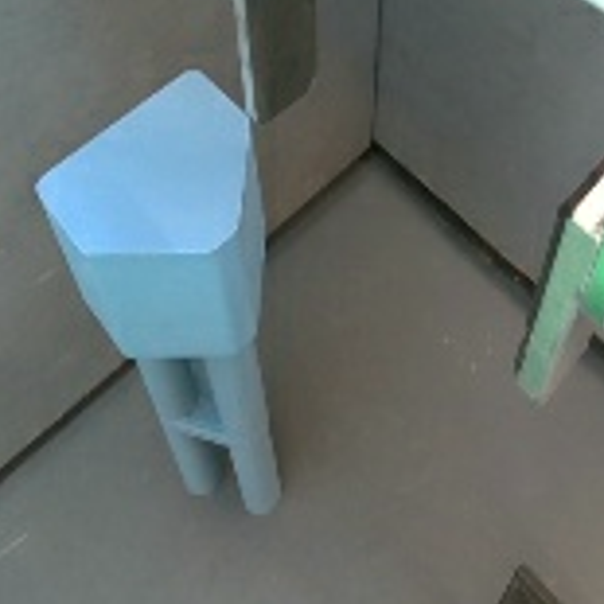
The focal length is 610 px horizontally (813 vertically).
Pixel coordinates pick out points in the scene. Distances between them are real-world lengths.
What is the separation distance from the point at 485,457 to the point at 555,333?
0.19 metres

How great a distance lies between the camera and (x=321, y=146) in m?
0.39

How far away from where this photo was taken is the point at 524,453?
0.30 metres

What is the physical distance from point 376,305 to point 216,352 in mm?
163

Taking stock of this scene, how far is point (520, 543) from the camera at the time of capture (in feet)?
0.92

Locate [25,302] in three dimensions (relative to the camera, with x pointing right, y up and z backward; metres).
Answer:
(-0.138, 0.000, -0.320)

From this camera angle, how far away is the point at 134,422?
0.33 metres

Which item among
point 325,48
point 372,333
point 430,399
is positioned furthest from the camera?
point 325,48

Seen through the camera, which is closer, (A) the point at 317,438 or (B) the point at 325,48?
(A) the point at 317,438

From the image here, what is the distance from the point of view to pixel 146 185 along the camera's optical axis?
196mm

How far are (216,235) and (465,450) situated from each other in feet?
0.59

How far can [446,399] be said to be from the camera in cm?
32.3

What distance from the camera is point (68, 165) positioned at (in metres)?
0.20

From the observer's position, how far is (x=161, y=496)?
31.1 centimetres

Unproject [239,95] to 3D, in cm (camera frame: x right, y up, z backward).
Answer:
(-3.6, 9.2, -36.9)

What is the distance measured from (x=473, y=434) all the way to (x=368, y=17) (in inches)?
8.64

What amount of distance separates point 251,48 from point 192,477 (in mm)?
181

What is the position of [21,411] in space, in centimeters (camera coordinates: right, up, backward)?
(-14.1, -4.2, -31.9)

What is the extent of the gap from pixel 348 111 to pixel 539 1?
0.12 meters

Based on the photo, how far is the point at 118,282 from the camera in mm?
191

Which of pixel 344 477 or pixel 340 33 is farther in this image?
pixel 340 33

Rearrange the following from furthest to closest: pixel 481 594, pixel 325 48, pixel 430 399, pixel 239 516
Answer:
pixel 325 48
pixel 430 399
pixel 239 516
pixel 481 594

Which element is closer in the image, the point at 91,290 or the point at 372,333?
the point at 91,290
